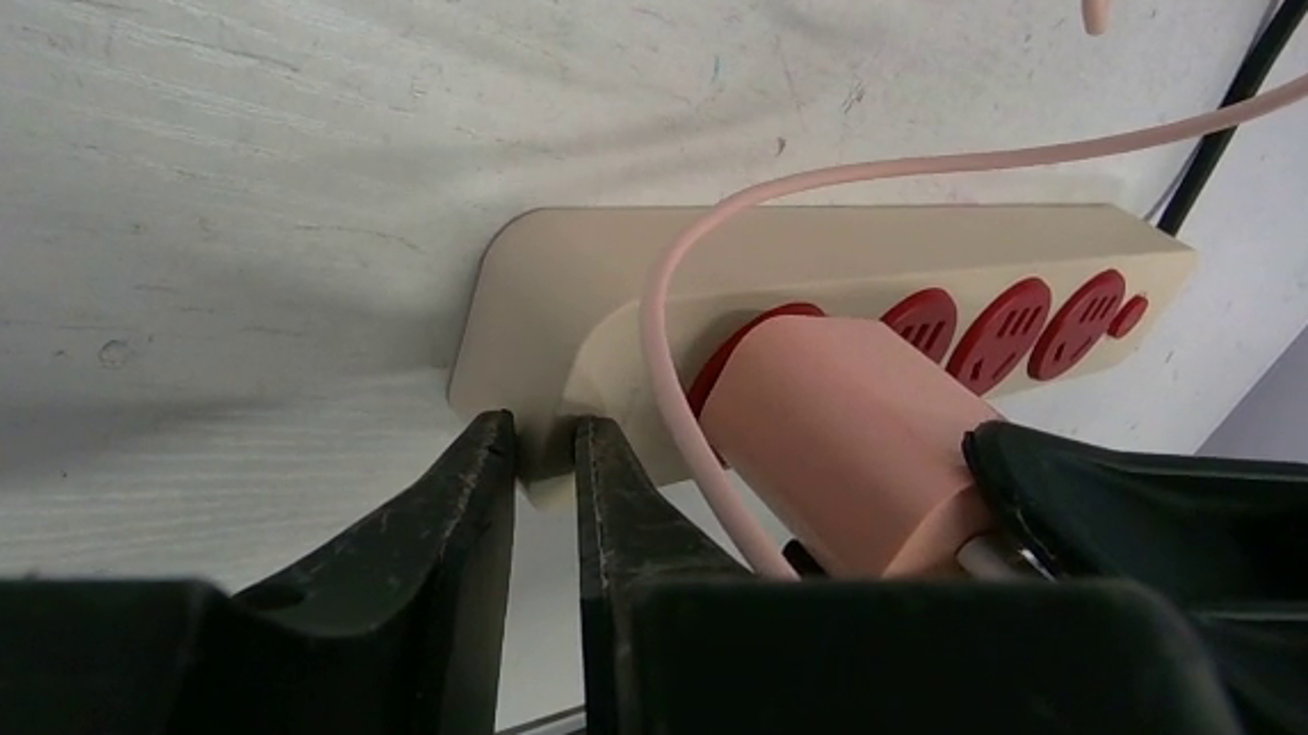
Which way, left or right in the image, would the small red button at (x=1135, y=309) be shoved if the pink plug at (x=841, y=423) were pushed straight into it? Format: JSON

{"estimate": "right"}

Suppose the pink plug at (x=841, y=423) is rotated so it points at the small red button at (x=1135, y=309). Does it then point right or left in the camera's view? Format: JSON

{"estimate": "right"}

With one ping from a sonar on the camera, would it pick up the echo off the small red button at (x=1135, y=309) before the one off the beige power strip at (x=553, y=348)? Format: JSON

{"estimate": "no"}

